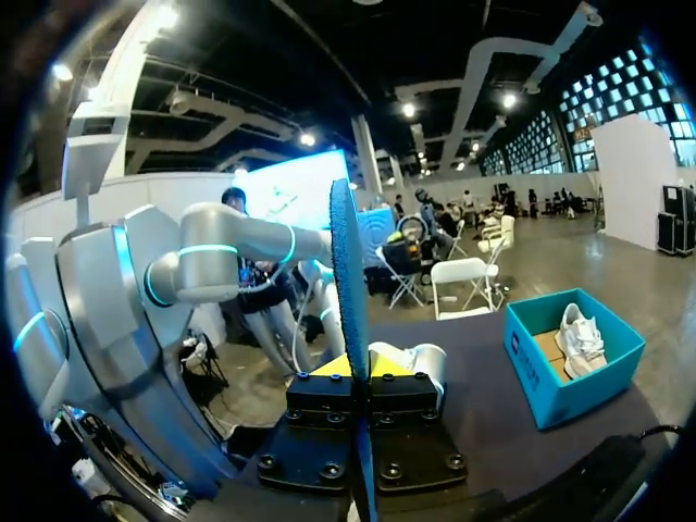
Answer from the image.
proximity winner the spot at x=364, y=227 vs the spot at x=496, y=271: the spot at x=496, y=271
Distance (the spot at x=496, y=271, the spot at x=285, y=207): 2.24 meters
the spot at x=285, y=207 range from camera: 1.81 meters
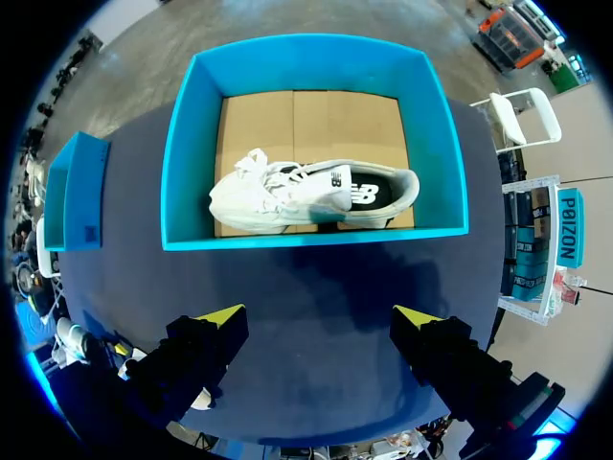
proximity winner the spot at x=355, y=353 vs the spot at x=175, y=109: the spot at x=175, y=109
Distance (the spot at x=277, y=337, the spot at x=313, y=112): 0.42 meters
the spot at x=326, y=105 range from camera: 0.32 meters
